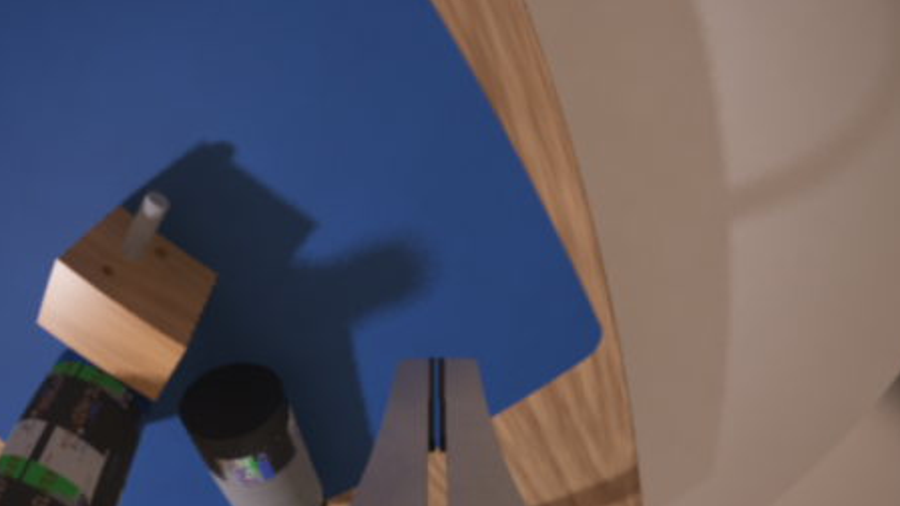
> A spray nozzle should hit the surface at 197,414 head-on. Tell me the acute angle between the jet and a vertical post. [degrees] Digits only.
90
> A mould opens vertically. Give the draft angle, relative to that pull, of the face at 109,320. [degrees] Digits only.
90
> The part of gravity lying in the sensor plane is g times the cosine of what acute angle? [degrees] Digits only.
61
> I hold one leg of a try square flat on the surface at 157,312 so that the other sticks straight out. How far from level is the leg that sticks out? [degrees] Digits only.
0
